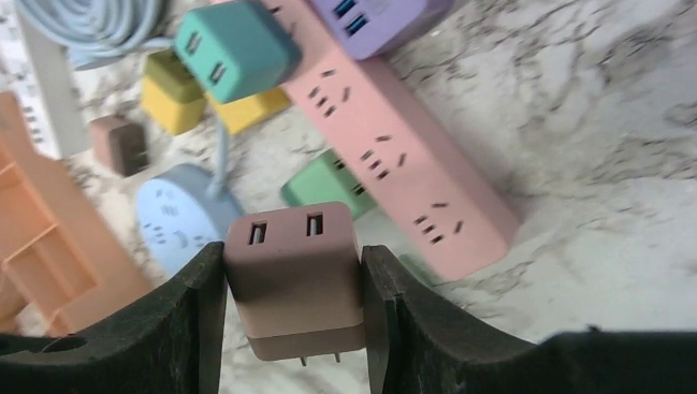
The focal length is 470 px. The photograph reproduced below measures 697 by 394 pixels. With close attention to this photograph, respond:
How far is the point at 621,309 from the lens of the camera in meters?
0.229

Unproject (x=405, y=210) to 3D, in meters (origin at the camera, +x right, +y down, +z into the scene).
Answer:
(0.028, 0.007, 0.238)

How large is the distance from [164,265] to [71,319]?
0.126 metres

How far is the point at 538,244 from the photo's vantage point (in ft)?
0.780

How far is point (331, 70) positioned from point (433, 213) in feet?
0.280

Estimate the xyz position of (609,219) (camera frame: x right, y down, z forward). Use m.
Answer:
(0.117, 0.010, 0.215)

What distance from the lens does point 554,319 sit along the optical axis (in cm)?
25.0

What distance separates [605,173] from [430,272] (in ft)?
0.364

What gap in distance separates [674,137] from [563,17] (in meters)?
0.064

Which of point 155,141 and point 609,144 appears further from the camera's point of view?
point 155,141

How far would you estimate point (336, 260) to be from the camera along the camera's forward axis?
13.2 centimetres

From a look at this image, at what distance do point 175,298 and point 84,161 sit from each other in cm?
44.4

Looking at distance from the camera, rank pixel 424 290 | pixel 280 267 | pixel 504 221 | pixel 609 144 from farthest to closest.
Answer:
pixel 504 221 → pixel 609 144 → pixel 280 267 → pixel 424 290

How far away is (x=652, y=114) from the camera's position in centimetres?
18.9

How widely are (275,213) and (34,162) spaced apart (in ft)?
1.496

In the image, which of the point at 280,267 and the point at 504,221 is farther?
the point at 504,221

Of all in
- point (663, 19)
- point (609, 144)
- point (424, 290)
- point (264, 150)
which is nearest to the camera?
point (424, 290)

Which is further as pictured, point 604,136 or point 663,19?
point 604,136

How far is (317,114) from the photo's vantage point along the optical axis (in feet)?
0.793

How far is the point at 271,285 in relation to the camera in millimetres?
135

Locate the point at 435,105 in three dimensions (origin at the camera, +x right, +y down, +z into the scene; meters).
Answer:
(0.043, -0.046, 0.236)

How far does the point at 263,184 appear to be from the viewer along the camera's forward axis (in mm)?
329

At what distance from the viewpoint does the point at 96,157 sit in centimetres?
39.3
